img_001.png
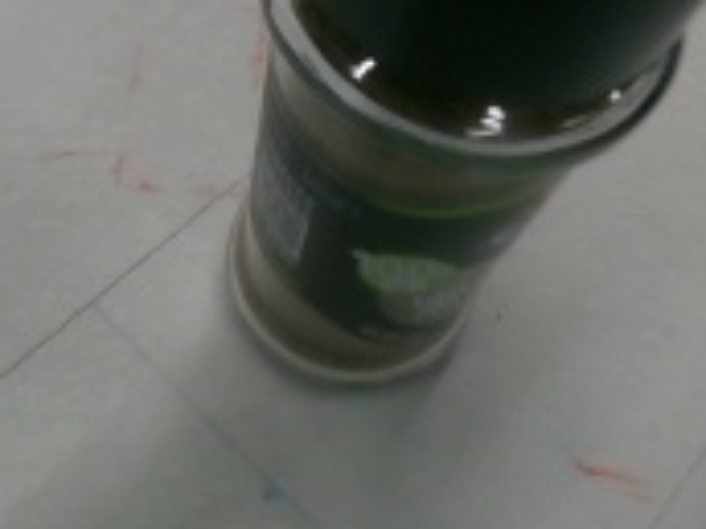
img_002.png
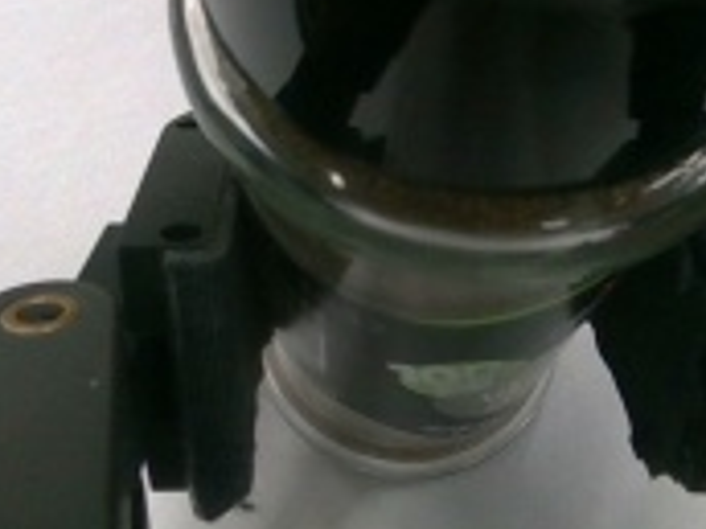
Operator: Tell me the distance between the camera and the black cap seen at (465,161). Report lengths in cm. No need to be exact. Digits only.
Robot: 5
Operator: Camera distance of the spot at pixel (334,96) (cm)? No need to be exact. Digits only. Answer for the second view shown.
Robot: 5
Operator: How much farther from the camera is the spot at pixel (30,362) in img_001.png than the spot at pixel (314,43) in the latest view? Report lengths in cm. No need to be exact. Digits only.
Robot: 10
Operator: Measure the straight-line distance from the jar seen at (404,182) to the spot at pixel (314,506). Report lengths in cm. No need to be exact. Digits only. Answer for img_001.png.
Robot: 7
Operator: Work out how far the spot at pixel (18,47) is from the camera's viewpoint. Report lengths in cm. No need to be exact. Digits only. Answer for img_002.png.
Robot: 15
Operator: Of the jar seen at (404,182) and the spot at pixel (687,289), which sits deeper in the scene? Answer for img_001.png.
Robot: spot at pixel (687,289)
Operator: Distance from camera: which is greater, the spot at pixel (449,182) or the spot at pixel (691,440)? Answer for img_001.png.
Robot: spot at pixel (691,440)
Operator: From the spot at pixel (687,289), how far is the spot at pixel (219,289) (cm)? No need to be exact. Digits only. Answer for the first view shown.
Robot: 9
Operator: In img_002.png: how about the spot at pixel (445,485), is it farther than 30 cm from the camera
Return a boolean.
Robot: False
